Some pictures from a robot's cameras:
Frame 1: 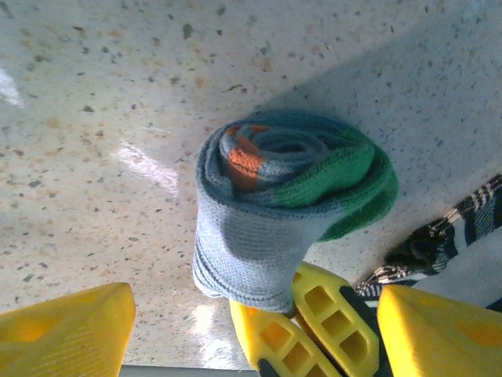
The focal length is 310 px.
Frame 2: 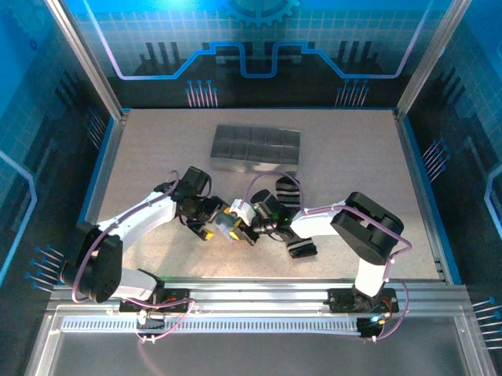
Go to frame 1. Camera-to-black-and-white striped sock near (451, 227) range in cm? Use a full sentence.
The black-and-white striped sock near (451, 227) appears at a camera distance of 23.5 cm.

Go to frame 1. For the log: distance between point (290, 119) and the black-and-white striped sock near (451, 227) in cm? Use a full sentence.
The distance separating point (290, 119) and the black-and-white striped sock near (451, 227) is roughly 18.8 cm.

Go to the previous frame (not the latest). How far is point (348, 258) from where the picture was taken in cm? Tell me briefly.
The z-distance from the camera to point (348, 258) is 23.2 cm.

